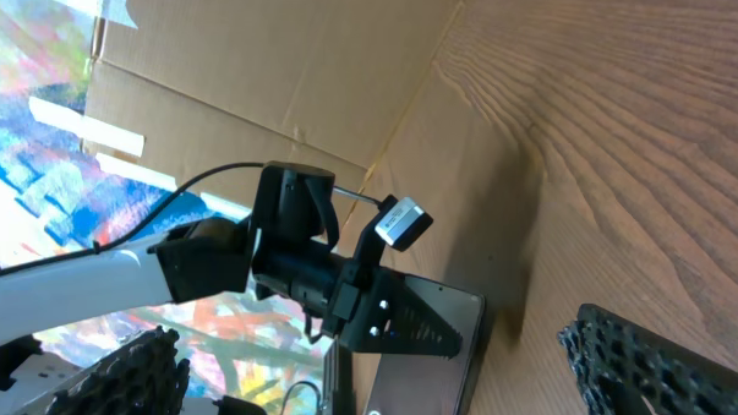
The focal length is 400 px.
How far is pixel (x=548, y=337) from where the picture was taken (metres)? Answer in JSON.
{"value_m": 0.268}

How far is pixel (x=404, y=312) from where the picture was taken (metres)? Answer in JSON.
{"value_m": 0.300}

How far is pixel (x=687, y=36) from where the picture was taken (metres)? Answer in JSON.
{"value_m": 0.252}

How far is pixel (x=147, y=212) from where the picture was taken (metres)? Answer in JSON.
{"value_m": 0.929}

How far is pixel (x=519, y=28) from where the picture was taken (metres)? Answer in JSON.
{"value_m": 0.470}

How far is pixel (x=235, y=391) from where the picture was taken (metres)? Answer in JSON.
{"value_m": 1.270}

